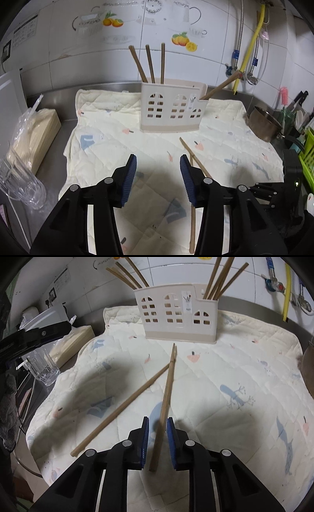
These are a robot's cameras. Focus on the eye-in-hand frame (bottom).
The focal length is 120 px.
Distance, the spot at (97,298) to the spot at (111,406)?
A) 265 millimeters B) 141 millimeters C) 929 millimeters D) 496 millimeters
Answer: D
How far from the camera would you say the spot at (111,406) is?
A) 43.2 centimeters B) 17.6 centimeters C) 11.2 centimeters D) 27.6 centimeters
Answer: B
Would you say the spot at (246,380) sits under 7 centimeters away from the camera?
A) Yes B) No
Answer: B
